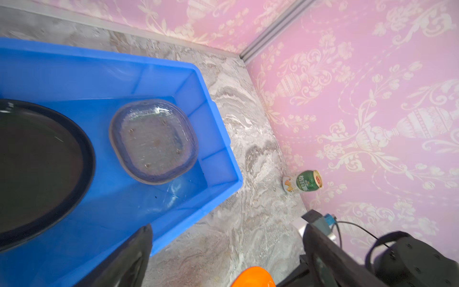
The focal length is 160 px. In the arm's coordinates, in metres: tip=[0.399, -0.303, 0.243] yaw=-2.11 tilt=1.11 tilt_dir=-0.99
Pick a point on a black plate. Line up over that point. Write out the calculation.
Black plate: pixel (46, 151)
Spot straight below the gripper: (127, 232)
Error right in the image ≈ -0.113 m
Error up in the image ≈ 0.083 m
Image right, in the arm's axes = (cos(yaw), sin(yaw)) = (cos(-2.11), sin(-2.11)) = (-0.513, -0.858)
Image up, in the arm's axes = (-sin(yaw), cos(yaw)) = (0.858, -0.513)
Move = error right * image right + error up * image up = -0.113 * (-0.513, -0.858) + 0.083 * (0.858, -0.513) = (0.129, 0.054) m
New position = tip + move = (0.399, -0.303) + (0.129, 0.054) = (0.528, -0.249) m
Length of the move = sqrt(0.129^2 + 0.054^2) = 0.140 m
Lined up before the move (within 0.02 m)? 0.140 >= 0.02, so no
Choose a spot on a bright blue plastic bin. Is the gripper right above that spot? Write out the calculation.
Bright blue plastic bin: pixel (82, 82)
Spot straight below the gripper: (127, 232)
Error right in the image ≈ -0.110 m
Error up in the image ≈ 0.174 m
Image right, in the arm's axes = (cos(yaw), sin(yaw)) = (cos(-2.11), sin(-2.11)) = (-0.513, -0.858)
Image up, in the arm's axes = (-sin(yaw), cos(yaw)) = (0.858, -0.513)
Move = error right * image right + error up * image up = -0.110 * (-0.513, -0.858) + 0.174 * (0.858, -0.513) = (0.206, 0.005) m
New position = tip + move = (0.399, -0.303) + (0.206, 0.005) = (0.605, -0.298) m
Length of the move = sqrt(0.206^2 + 0.005^2) = 0.206 m
Lined up (within 0.02 m)? 0.206 >= 0.02, so no
